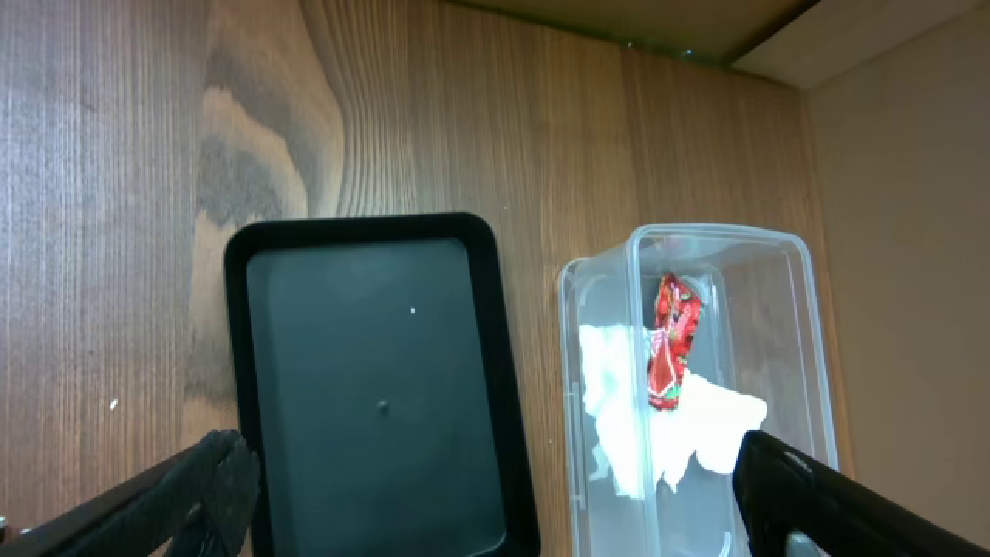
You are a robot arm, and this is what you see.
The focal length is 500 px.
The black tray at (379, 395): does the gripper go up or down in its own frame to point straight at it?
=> Down
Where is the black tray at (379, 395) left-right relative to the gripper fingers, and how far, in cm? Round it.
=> Left 9cm
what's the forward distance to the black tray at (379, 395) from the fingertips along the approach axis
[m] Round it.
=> Roughly 0.23m
